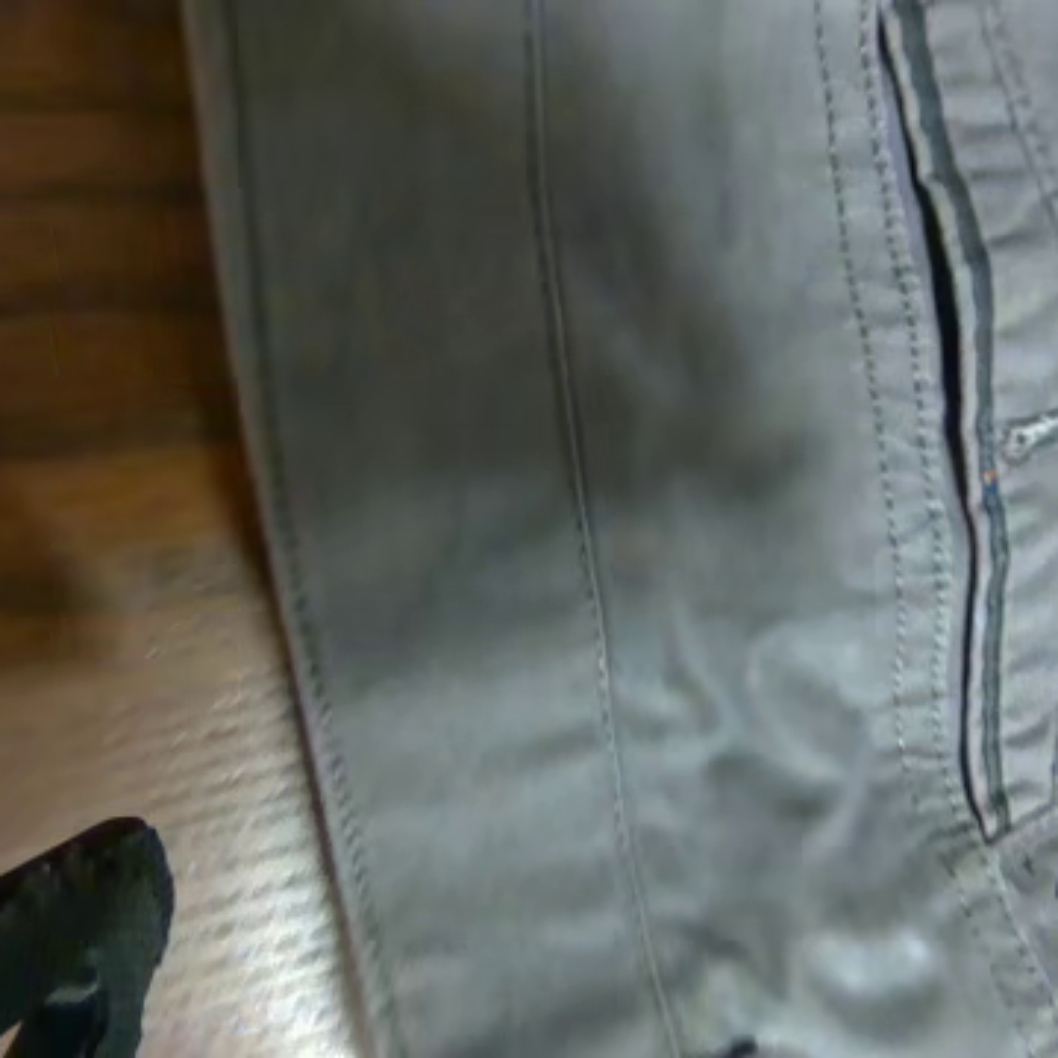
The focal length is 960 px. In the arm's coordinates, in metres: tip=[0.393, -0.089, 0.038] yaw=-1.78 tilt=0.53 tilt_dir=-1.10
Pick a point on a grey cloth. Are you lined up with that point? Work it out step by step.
Grey cloth: at (897, 377)
Where the gripper would land: (484, 730)
Error right in the picture ≈ 0.066 m
Error up in the picture ≈ 0.051 m
Picture right, in the arm's axes = (cos(yaw), sin(yaw)) = (cos(-1.78), sin(-1.78)) = (-0.208, -0.978)
Picture up, in the arm's axes = (-sin(yaw), cos(yaw)) = (0.978, -0.208)
Move = error right · picture right + error up · picture up = 0.066 · (-0.208, -0.978) + 0.051 · (0.978, -0.208) = (0.036, -0.075) m
New position = tip + move = (0.393, -0.089) + (0.036, -0.075) = (0.429, -0.164) m
Length of the move = √(0.036² + (-0.075)²) = 0.083 m
Lined up (within 0.02 m)? 0.083 ≥ 0.02, so no
